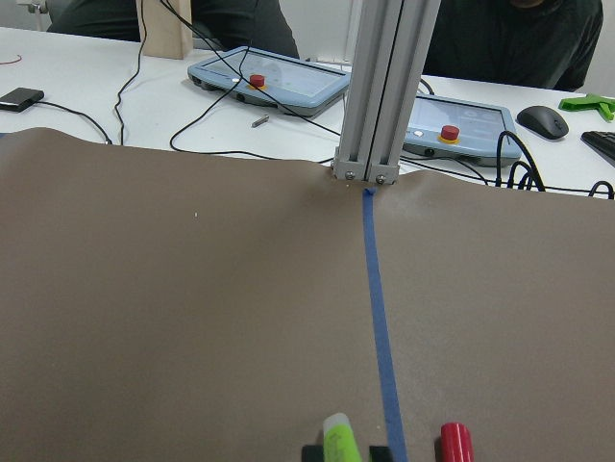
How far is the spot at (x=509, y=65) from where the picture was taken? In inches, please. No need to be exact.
About 46 inches
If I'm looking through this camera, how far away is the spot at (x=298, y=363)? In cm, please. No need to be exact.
About 29 centimetres
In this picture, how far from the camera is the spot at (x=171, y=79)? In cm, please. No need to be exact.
About 93 centimetres
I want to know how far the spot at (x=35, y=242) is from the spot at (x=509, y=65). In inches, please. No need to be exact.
About 46 inches
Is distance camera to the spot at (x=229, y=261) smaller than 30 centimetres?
No
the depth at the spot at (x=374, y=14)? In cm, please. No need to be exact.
About 37 centimetres
